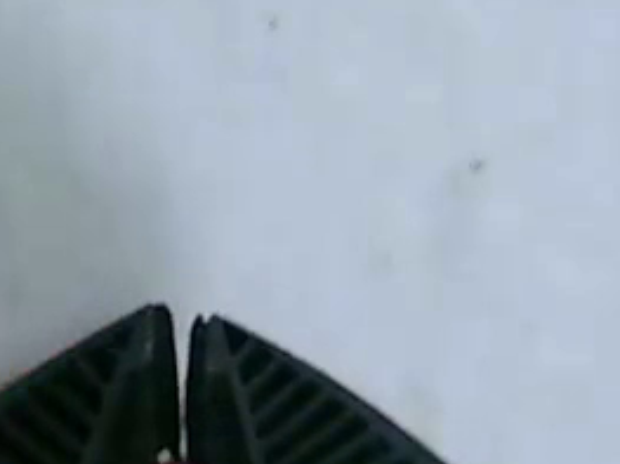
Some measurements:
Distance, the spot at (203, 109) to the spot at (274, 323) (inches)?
~1.1 in
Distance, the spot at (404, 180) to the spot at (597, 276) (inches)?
~1.1 in
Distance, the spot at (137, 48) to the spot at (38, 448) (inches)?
~1.8 in
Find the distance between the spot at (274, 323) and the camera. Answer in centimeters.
~13.5 cm
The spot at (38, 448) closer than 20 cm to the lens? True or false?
true
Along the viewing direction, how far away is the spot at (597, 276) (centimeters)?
~13.9 cm
